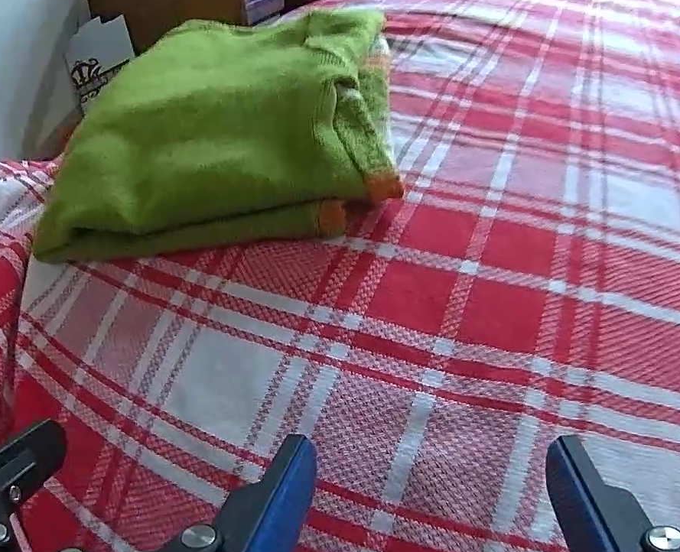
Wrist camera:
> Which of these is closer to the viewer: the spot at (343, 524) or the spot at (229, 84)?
spot at (343, 524)
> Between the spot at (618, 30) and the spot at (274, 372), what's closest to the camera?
spot at (274, 372)
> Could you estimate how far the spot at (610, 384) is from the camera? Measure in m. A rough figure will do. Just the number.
0.15
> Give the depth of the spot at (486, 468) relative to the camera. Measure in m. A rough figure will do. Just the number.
0.15
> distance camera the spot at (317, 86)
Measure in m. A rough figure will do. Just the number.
0.23
